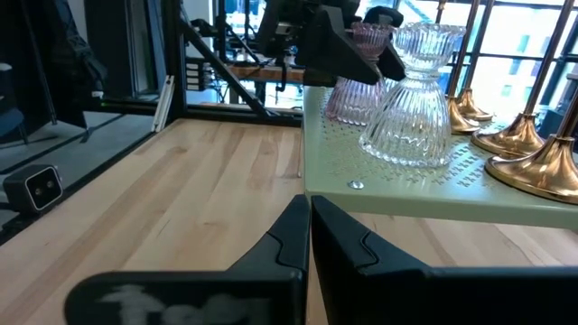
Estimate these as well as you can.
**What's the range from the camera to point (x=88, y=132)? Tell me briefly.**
That's 118.5 in.

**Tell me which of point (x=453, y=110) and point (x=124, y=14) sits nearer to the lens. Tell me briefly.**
Pretty sure it's point (x=453, y=110).

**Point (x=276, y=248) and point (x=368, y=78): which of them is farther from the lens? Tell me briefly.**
Point (x=368, y=78) is further away.

